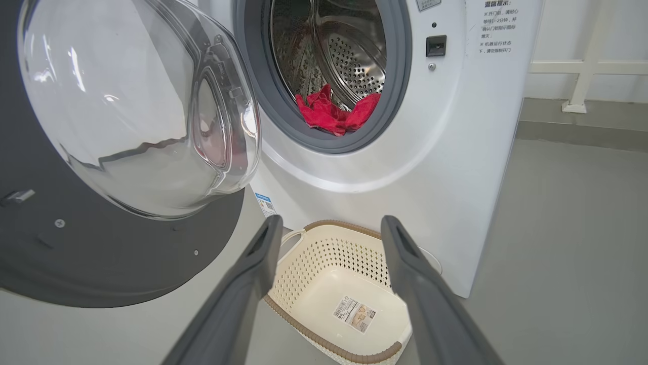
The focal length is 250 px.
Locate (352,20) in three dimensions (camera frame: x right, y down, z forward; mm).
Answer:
(76, -470, 626)

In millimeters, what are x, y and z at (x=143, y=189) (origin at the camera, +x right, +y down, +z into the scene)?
(-168, -13, 230)

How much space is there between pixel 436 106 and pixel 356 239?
0.30 metres

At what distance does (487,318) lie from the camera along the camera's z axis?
0.45 metres

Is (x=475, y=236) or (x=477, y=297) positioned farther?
(x=477, y=297)

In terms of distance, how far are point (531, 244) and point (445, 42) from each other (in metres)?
0.52

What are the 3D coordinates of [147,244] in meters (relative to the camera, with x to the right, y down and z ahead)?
(-0.179, 0.042, 0.251)

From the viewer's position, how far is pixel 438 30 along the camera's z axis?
258 millimetres

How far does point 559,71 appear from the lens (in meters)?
0.83

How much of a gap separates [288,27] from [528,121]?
87.7cm

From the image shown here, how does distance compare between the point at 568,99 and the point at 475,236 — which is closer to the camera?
the point at 475,236

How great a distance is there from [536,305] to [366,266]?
0.33m

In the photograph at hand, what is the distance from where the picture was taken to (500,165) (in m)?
0.29

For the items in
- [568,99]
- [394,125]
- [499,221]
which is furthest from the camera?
[568,99]

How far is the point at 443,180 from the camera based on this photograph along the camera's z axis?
342 millimetres

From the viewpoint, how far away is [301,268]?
0.55 m

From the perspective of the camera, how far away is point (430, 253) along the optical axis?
1.451ft

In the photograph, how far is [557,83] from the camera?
901mm

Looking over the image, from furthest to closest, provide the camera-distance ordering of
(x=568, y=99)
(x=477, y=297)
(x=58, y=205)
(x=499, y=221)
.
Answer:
1. (x=568, y=99)
2. (x=499, y=221)
3. (x=477, y=297)
4. (x=58, y=205)

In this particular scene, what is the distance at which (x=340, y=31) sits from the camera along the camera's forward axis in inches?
26.01

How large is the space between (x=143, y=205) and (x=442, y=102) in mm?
345

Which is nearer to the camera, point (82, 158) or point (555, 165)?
point (82, 158)

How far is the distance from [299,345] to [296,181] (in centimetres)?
33.6
